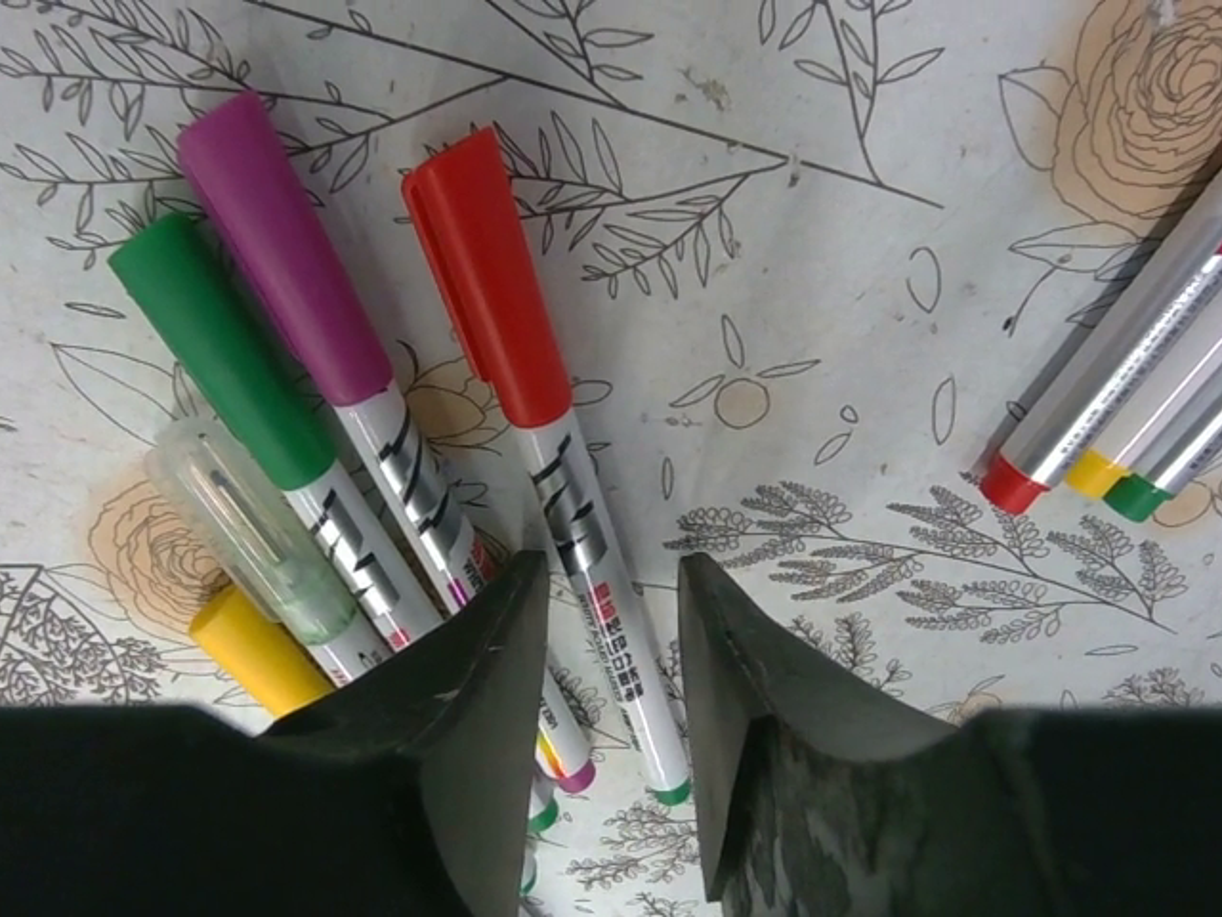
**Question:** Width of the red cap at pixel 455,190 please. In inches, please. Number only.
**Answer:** 0.5

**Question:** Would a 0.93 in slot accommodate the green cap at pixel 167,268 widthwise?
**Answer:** yes

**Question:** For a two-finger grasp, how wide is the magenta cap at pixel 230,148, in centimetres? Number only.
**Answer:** 1.2

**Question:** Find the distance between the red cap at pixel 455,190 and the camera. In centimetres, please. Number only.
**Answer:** 10.4

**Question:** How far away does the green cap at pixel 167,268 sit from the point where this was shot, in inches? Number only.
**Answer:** 4.2

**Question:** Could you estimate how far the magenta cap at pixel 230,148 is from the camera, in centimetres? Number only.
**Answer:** 10.0

